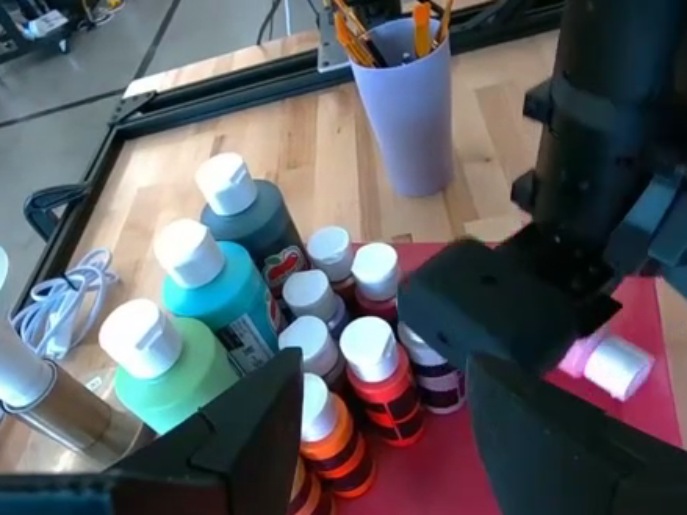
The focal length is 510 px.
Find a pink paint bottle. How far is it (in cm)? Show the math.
Pixel: (604, 360)
Edge pixels: (595, 384), (622, 338)
Size in the image = sqrt((622 - 595)^2 + (384 - 338)^2) = 53 px
Actual size: about 2.6 cm
Depth = focal length * actual size / size in the image = 510 * 2.6 / 53 = 25.0 cm
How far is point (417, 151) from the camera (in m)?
0.422
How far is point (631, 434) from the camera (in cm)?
6.8
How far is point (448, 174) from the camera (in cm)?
45.2
